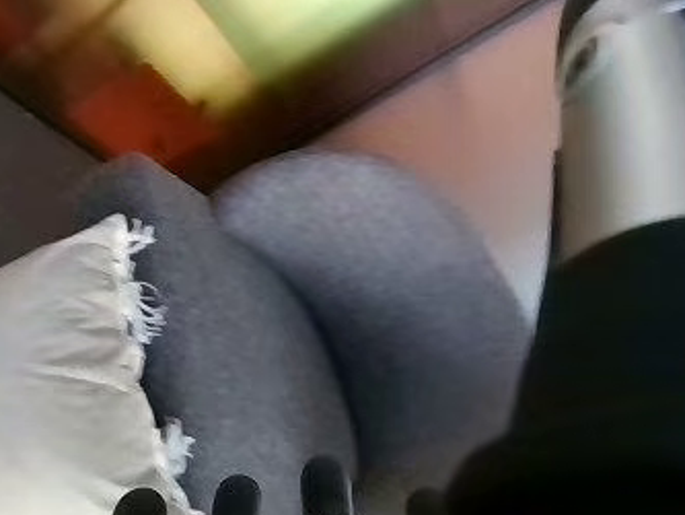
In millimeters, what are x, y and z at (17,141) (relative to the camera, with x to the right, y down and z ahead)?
(-680, -243, 1297)

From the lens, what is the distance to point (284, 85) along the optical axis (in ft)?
5.318

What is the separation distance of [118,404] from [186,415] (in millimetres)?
100

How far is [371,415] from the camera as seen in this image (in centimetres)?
124.4

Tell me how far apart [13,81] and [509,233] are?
1.138 metres

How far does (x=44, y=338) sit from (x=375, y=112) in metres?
1.234

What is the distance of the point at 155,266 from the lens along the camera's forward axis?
0.812 metres

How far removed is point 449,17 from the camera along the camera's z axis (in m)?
1.612

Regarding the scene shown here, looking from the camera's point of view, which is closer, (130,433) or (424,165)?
(130,433)

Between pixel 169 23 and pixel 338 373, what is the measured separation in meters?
0.823

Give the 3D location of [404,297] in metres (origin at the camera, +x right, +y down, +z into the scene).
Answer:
(0.123, 0.084, 1.287)

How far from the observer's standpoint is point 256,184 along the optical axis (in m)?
1.037

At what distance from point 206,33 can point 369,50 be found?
40.4cm

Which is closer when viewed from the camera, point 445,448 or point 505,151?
point 445,448

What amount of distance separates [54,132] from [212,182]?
1.578 feet

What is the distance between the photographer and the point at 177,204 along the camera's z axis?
918mm

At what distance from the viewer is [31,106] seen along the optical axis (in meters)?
1.420

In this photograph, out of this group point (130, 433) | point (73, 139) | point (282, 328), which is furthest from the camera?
point (73, 139)

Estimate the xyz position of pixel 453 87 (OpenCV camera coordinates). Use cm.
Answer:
(26.7, -41.0, 165.4)

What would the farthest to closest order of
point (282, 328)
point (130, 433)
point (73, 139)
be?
point (73, 139)
point (282, 328)
point (130, 433)

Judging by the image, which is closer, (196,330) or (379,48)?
(196,330)

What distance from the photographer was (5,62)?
51.79 inches

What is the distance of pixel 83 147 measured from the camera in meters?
1.532
